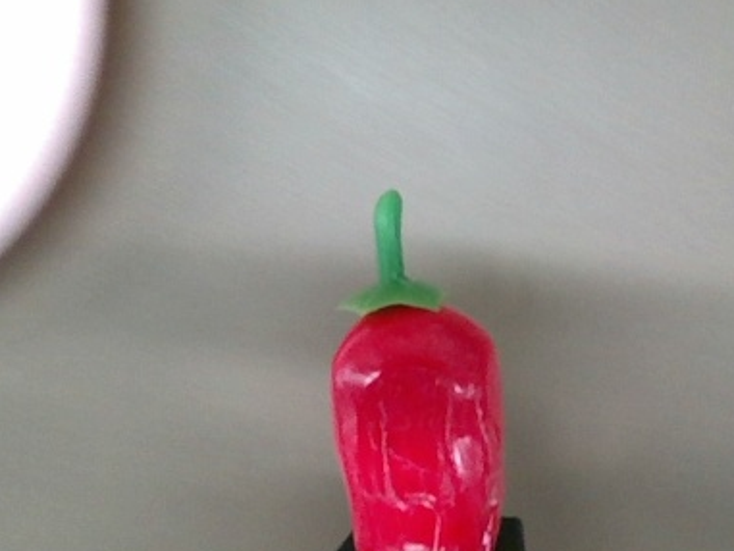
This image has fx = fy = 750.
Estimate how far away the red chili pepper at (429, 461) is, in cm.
13.3
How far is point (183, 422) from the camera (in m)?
0.23
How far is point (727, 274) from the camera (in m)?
0.23
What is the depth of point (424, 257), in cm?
22.4
